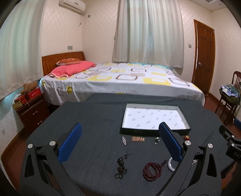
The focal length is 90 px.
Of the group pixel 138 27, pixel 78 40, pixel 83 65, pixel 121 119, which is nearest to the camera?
pixel 121 119

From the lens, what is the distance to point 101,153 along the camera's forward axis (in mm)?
280

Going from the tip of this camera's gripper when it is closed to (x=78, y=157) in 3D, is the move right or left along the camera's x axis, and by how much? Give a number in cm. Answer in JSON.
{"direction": "left", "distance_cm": 14.9}

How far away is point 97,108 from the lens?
543 mm

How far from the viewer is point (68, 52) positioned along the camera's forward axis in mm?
1622

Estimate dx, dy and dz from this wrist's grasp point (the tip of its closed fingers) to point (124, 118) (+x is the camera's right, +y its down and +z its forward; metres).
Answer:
(0.015, 0.065, 0.291)

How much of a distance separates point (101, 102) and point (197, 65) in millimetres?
2411

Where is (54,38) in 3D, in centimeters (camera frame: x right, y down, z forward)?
(-123.8, -109.6, 112.3)

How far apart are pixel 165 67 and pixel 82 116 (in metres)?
1.977

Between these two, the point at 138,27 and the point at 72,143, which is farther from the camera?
the point at 138,27

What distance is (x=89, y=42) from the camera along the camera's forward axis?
197.2 cm

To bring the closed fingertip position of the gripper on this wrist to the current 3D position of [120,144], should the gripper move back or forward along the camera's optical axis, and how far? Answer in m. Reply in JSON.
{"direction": "forward", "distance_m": 0.188}

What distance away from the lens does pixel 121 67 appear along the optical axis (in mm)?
1552

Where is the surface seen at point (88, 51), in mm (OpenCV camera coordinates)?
(-841, -1176, 2082)

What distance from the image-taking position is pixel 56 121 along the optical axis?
1.360 ft

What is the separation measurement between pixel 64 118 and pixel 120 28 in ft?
6.744

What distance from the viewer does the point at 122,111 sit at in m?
0.514

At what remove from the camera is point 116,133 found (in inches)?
14.51

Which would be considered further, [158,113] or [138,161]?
[158,113]

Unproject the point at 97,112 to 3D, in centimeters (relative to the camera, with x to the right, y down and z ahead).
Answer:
(-13.3, 8.4, 50.5)

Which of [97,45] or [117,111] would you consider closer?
[117,111]

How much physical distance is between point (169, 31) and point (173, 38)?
0.640 feet

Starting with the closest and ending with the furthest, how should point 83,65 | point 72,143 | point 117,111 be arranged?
1. point 72,143
2. point 117,111
3. point 83,65

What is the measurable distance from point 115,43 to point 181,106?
191.7 cm

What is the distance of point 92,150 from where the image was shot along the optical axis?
0.953 ft

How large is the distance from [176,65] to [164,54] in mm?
373

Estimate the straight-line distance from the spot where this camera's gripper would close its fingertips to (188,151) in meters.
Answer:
0.098
